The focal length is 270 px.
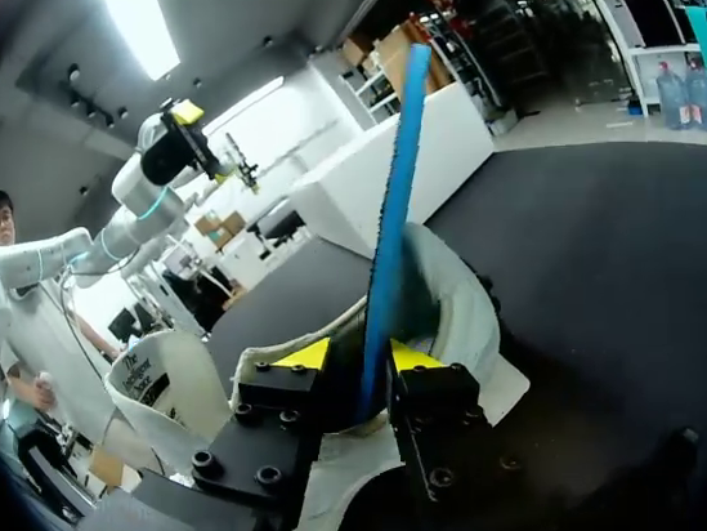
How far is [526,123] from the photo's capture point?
8.020 feet

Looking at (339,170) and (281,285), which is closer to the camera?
(339,170)

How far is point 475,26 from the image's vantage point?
2336mm

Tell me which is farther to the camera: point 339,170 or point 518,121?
point 518,121

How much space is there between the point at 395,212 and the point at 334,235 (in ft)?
1.296

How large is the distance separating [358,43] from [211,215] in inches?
150.80

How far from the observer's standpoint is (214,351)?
1.691 feet

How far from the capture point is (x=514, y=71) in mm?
2685

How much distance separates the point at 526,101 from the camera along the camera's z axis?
276.8 centimetres

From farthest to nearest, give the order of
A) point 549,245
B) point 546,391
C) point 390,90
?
1. point 390,90
2. point 549,245
3. point 546,391

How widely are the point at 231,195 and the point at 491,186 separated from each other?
14.245 ft

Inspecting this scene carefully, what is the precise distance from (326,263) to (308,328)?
170 mm

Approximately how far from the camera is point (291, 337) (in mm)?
366

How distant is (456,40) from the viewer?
2.206 metres

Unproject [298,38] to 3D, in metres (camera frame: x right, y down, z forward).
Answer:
(-1.111, -4.293, 3.787)

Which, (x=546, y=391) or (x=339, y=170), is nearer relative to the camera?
(x=546, y=391)

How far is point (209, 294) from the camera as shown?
3.877 metres

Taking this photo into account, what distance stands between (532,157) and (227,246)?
13.954ft

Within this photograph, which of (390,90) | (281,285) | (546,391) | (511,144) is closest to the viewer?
(546,391)

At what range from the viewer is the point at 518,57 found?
247.6 centimetres

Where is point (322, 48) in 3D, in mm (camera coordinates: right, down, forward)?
(-634, -4122, 3987)

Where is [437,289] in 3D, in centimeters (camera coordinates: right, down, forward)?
(3.8, 1.1, 12.1)

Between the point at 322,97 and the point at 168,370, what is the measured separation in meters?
5.257
